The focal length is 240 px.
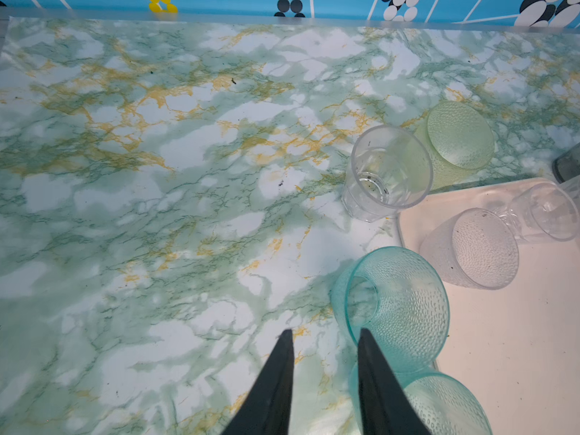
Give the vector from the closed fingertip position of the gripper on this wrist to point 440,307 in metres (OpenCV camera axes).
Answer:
(0.102, 0.019, 0.079)

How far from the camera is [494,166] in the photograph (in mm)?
326

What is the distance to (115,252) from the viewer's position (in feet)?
0.946

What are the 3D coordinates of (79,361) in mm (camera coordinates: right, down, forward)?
(-189, 122, 265)

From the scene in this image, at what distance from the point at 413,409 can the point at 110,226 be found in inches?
12.79

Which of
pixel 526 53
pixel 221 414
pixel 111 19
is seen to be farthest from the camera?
pixel 526 53

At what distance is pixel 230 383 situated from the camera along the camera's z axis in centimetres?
26.1

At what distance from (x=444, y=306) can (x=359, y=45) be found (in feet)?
1.252

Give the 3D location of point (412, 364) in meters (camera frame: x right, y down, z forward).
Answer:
(0.087, 0.096, 0.167)

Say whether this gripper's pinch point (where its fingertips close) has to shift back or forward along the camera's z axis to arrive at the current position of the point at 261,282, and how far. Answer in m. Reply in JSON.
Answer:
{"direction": "forward", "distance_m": 0.187}

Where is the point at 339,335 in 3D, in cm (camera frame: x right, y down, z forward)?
(5.6, 12.0, 27.0)

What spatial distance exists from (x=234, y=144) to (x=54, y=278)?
0.718 ft

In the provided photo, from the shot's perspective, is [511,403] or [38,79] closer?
[511,403]

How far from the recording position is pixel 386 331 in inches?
9.16

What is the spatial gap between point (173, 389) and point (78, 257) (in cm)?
15.8

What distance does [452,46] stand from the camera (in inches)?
14.97

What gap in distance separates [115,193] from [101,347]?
0.479 feet

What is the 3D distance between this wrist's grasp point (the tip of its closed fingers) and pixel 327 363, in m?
0.197

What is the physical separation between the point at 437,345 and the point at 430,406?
3.5 centimetres

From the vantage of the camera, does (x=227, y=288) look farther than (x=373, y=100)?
No

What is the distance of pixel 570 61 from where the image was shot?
1.263ft

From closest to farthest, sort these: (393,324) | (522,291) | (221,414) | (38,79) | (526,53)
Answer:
1. (393,324)
2. (221,414)
3. (522,291)
4. (38,79)
5. (526,53)

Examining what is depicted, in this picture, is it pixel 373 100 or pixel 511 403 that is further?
pixel 373 100

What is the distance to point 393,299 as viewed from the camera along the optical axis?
0.812 feet

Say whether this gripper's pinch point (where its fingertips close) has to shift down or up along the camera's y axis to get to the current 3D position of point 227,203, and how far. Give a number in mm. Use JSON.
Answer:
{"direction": "up", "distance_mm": 62}

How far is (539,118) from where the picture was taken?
13.75 inches

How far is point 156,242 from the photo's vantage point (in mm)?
292
